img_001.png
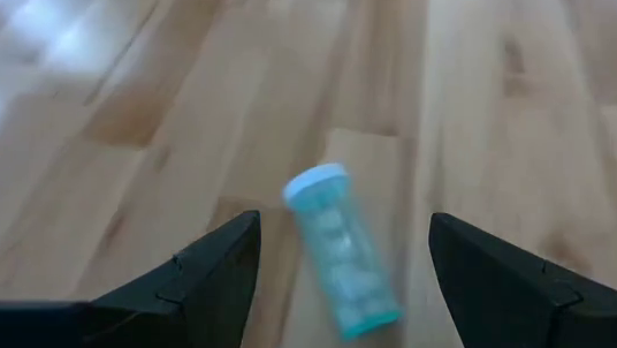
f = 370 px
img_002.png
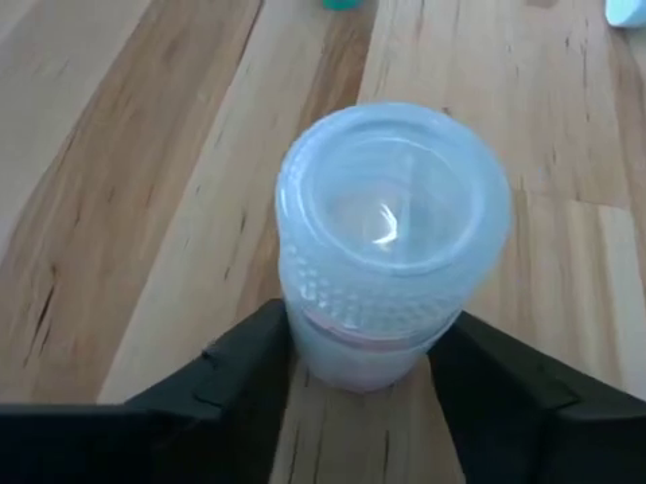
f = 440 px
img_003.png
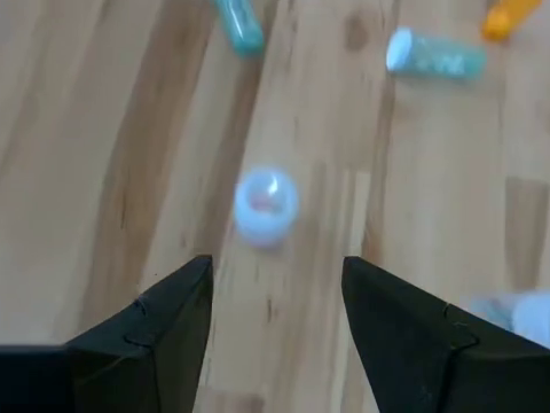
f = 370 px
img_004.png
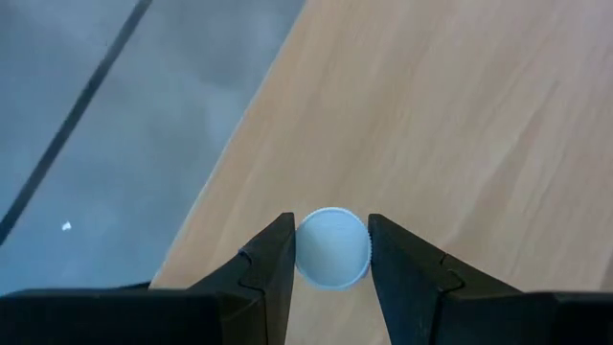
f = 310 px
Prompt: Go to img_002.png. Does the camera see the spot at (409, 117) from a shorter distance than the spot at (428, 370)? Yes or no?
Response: Yes.

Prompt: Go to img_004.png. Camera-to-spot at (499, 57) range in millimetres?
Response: Around 164 mm.

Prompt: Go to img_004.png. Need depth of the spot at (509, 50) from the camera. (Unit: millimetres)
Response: Around 164 mm.

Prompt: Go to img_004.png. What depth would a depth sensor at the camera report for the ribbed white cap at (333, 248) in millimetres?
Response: Around 102 mm.

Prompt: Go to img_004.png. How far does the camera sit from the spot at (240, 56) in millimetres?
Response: Around 925 mm.

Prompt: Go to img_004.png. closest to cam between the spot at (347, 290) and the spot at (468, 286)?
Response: The spot at (468, 286).

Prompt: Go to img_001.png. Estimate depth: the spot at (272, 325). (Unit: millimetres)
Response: Around 143 mm.

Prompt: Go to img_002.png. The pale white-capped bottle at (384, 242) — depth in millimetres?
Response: Around 64 mm.

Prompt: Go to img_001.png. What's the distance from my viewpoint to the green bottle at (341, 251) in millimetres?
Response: Around 145 mm.

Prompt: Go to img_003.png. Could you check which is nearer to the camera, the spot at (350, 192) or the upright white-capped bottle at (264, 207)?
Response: The upright white-capped bottle at (264, 207).

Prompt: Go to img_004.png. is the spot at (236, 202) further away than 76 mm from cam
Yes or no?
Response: Yes.

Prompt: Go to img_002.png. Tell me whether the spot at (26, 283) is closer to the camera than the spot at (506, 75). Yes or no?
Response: Yes.

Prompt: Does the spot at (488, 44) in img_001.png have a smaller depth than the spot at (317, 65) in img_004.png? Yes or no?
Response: No.

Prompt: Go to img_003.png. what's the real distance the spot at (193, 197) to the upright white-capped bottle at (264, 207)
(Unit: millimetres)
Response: Around 78 mm.

